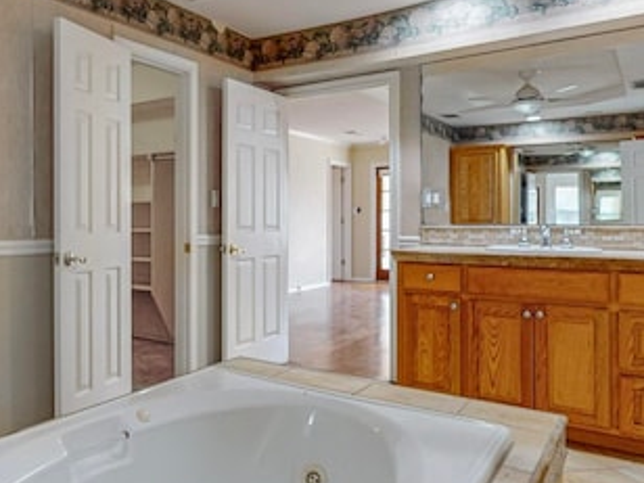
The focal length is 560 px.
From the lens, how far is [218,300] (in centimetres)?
365

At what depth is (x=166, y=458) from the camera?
1.52 metres

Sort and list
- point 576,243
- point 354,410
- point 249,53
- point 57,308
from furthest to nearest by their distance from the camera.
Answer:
1. point 249,53
2. point 576,243
3. point 57,308
4. point 354,410

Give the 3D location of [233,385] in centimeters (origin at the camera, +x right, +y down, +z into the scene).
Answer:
(-28, 45, 175)

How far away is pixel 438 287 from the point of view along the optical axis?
9.60ft

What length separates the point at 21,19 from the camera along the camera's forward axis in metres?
2.43

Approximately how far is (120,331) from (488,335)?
1.83 meters

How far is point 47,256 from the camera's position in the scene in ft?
8.47

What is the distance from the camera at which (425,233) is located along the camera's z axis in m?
3.47

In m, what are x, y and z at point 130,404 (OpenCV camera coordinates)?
(-0.54, 0.45, 1.55)

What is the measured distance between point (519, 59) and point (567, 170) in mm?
666

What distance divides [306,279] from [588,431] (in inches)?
219

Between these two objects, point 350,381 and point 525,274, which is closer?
point 350,381

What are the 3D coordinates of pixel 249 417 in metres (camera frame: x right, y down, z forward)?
(-0.22, 0.51, 1.65)

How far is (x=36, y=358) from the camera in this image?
2.54 m

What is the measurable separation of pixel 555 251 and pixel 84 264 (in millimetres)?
2259

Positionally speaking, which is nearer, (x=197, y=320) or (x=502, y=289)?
(x=502, y=289)

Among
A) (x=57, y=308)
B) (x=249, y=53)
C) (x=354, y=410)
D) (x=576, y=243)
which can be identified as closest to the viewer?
(x=354, y=410)

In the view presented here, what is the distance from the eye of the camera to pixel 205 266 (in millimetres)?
3588

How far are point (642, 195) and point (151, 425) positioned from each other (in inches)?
103

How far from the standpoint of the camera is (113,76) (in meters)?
2.73

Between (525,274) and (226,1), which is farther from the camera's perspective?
(226,1)

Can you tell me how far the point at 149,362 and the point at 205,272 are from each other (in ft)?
2.94
